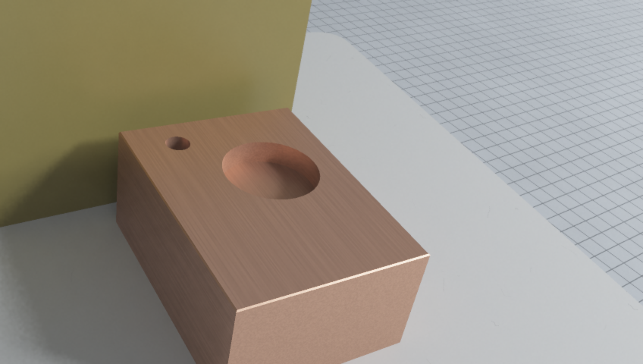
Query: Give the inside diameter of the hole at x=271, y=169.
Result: 4cm.
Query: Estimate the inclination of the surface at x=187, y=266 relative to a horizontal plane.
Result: 90 deg.
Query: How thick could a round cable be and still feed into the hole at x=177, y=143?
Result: 1cm.
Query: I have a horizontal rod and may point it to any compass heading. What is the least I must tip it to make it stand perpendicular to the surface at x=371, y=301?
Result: 0 deg.
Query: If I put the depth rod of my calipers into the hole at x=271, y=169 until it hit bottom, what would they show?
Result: 1cm.
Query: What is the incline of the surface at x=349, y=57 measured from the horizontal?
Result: 0 deg.
